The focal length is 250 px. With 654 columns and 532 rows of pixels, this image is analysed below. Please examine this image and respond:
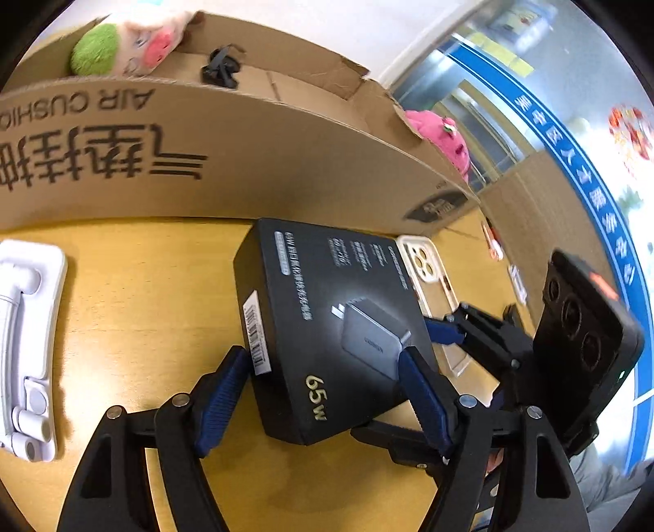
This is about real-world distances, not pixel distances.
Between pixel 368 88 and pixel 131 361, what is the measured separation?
1.678 ft

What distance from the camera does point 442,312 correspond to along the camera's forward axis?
25.1 cm

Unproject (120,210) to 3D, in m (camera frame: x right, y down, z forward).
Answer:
(-0.113, -0.039, 0.101)

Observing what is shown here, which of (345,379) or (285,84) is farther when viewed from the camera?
(285,84)

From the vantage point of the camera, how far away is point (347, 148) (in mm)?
123

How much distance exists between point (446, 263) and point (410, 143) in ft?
0.590

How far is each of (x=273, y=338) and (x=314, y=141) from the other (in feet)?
0.312

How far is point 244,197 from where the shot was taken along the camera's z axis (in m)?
0.135

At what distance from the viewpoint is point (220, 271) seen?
5.37 inches

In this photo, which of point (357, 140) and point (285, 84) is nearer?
point (357, 140)

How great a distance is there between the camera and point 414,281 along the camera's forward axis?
0.790 feet

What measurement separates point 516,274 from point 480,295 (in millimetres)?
355

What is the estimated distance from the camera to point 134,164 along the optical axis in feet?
0.270

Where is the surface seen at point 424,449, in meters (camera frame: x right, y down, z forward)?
(0.047, 0.078, 0.091)

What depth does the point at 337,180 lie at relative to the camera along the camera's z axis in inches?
5.77

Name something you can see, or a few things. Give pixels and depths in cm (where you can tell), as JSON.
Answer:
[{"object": "white folding phone stand", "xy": [29, 327]}, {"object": "pink plush", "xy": [446, 139], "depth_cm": 42.2}, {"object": "yellow table", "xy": [143, 295], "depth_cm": 10.5}, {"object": "long cardboard carton", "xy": [245, 164], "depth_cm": 11.3}, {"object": "black charger box", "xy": [327, 311], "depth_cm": 11.1}]

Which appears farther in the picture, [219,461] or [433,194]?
[433,194]

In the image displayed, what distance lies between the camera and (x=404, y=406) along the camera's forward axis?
0.542ft
